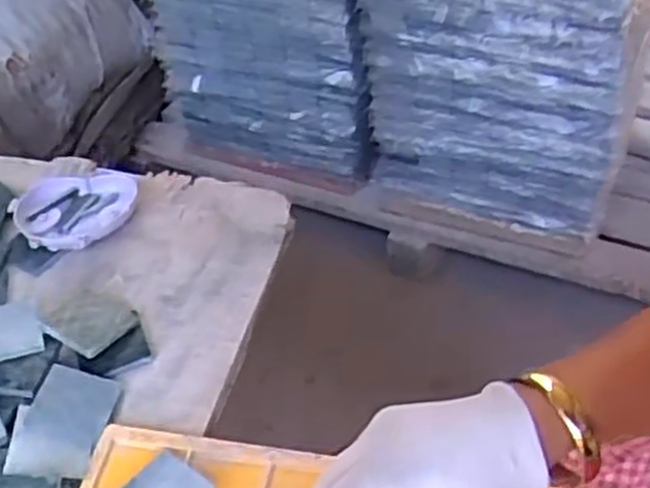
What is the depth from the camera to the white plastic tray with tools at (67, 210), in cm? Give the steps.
Edges: (12, 215), (138, 192)
Physical size parallel to the image plane ≈ 10.8 cm
Size in the image = sqrt((138 - 12)^2 + (215 - 192)^2) = 128 px
Focal length ≈ 780 px
Depth = focal length * physical size / size in the image = 780 * 10.8 / 128 = 65.8 cm
